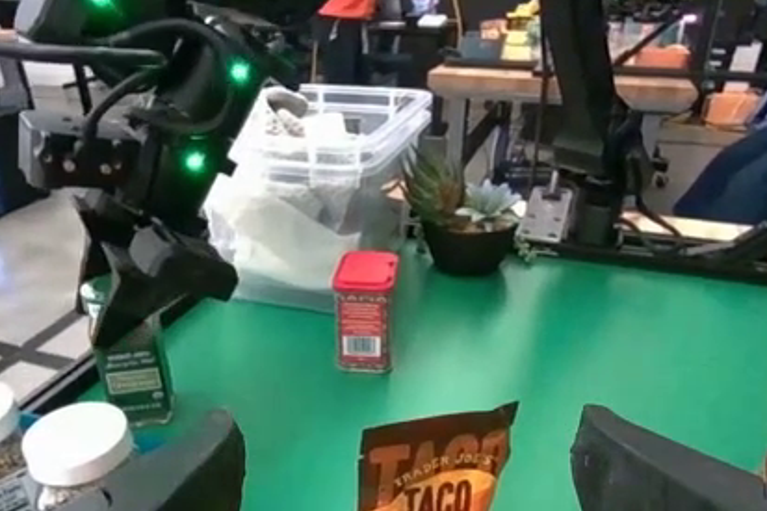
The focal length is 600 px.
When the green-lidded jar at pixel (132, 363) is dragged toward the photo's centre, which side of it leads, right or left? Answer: Right.
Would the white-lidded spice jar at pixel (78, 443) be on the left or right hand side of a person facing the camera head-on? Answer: Right.
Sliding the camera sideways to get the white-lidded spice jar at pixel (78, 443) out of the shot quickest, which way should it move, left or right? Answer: Right.
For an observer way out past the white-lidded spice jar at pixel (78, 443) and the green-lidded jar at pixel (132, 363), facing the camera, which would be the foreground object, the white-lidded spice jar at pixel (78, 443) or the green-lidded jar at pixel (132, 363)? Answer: The green-lidded jar.
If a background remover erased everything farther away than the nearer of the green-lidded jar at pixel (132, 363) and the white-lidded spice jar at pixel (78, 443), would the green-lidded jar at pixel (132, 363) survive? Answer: No.
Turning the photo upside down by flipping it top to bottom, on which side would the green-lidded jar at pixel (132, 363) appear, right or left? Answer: Left.
